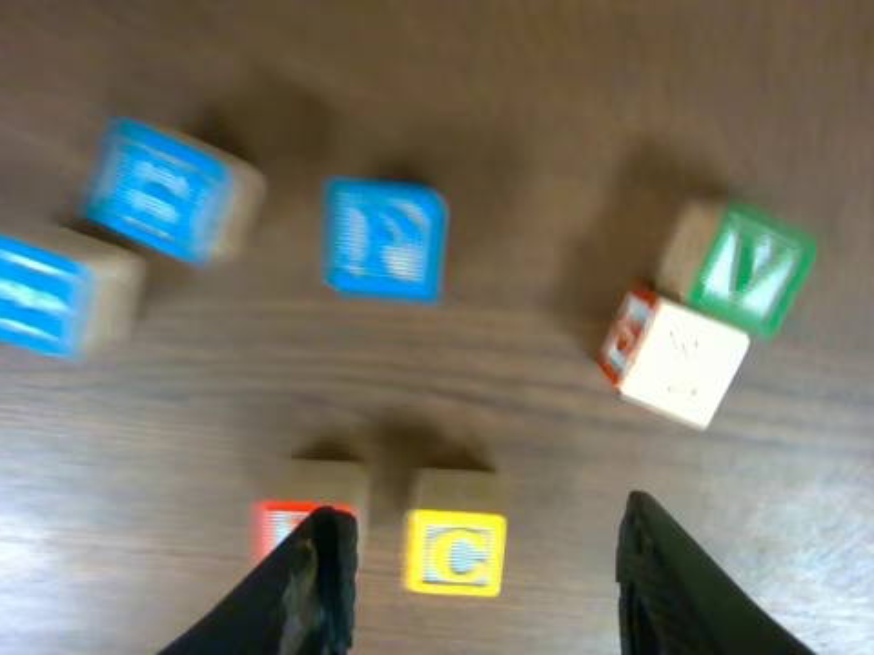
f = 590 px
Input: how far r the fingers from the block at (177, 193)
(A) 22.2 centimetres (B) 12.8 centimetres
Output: B
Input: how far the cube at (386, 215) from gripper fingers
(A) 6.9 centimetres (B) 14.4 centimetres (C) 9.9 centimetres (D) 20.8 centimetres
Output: C
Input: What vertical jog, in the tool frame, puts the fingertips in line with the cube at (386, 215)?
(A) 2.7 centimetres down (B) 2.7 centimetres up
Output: B
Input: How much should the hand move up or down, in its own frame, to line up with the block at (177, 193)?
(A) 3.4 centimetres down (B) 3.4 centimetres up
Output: B
